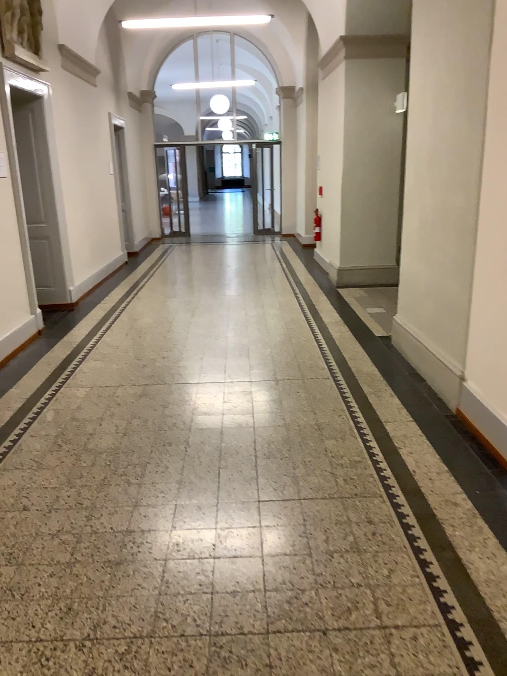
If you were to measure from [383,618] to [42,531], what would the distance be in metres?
1.51

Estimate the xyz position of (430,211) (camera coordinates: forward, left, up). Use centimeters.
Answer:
(407, -128, 86)

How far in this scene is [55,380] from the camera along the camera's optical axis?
4340 mm

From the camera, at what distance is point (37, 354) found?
4.91 metres

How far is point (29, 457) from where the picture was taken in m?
3.20

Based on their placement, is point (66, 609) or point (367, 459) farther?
point (367, 459)

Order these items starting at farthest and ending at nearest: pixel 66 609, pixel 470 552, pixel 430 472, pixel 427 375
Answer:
pixel 427 375, pixel 430 472, pixel 470 552, pixel 66 609

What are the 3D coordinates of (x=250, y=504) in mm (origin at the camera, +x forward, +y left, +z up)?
(2707, 7, -834)

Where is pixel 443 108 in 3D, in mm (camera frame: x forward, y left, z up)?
(3771, -1279, 1487)

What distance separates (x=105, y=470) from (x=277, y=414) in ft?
3.84

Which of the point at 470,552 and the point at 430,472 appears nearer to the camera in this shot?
the point at 470,552

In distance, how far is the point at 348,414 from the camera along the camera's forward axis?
3635mm

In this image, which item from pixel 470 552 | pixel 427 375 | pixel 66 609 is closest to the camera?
pixel 66 609

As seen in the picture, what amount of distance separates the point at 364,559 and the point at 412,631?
1.27 feet

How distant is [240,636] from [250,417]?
179cm

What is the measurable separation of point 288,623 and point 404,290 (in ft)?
10.6

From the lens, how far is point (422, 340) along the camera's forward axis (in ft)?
14.1

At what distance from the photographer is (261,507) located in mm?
2682

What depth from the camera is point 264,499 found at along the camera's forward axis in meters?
2.75

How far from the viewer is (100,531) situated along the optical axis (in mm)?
2525

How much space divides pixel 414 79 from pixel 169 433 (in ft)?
10.0

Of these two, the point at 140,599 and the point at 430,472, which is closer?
the point at 140,599

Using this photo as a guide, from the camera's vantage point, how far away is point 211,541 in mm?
2441
